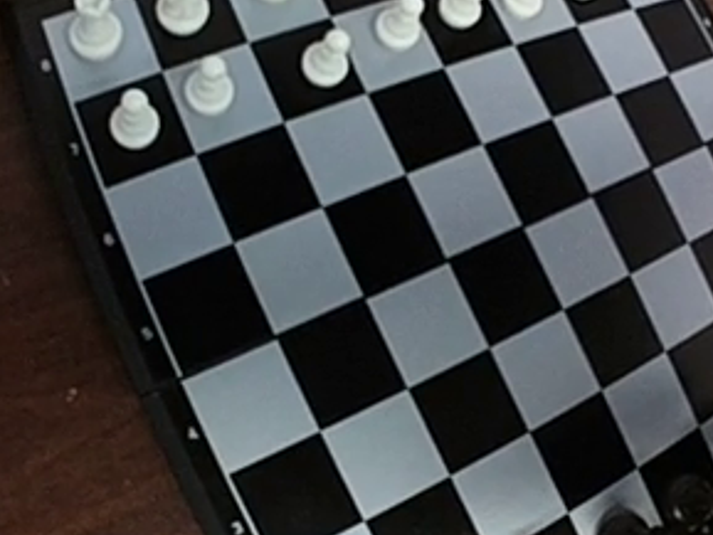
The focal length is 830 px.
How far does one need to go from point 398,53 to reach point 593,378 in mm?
134

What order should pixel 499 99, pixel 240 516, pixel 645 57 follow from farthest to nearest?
pixel 645 57, pixel 499 99, pixel 240 516

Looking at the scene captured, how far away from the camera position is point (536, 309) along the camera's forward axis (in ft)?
0.920

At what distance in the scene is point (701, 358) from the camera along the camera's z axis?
29.2cm

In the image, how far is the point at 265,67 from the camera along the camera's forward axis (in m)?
0.276

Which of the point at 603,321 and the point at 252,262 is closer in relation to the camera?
the point at 252,262

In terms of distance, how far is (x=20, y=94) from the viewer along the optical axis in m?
0.270

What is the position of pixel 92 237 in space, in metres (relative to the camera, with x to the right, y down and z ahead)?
(-0.083, -0.009, 0.252)

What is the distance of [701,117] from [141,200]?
0.727 feet

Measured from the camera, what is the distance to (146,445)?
0.843 feet

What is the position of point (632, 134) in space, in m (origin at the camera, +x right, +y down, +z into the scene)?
(0.107, -0.051, 0.306)

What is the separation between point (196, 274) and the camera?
257mm

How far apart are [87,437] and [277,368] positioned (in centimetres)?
6.6

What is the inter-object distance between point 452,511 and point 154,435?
0.323ft

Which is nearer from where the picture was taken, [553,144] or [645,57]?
[553,144]

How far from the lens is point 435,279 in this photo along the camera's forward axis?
10.80 inches

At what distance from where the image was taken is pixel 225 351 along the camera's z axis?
254mm

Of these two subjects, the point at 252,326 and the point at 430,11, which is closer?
the point at 252,326

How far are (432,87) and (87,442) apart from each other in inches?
6.63

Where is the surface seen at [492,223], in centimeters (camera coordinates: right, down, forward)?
(4.7, -1.5, 28.3)

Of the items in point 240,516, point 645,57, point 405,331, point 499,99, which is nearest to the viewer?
point 240,516

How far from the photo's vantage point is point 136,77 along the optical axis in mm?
265

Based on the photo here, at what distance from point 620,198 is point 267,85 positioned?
0.444 ft
